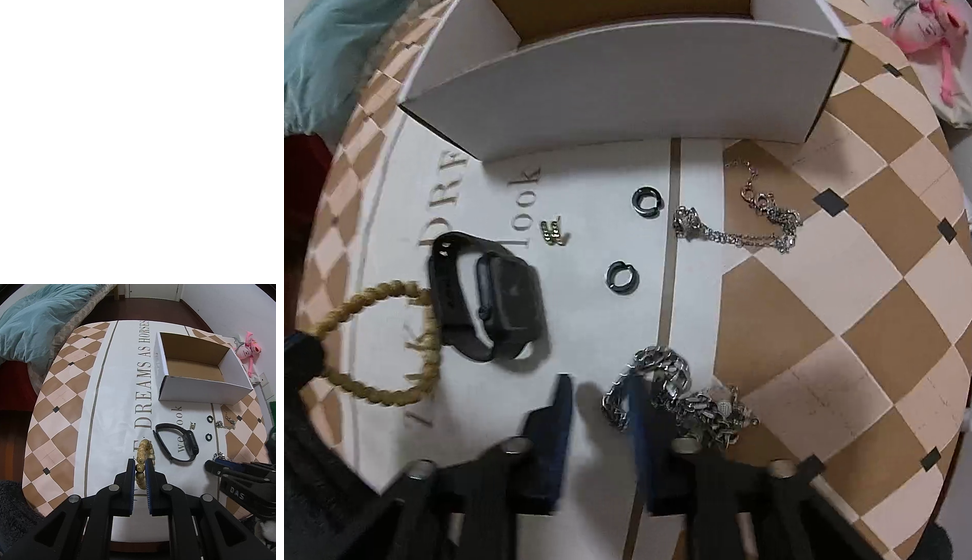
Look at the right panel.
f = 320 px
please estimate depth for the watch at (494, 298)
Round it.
12 centimetres
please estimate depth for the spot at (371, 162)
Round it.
20 centimetres
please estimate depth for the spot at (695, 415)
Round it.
12 centimetres
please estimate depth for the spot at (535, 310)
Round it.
14 centimetres
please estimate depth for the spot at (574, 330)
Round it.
14 centimetres
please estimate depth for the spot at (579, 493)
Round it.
12 centimetres
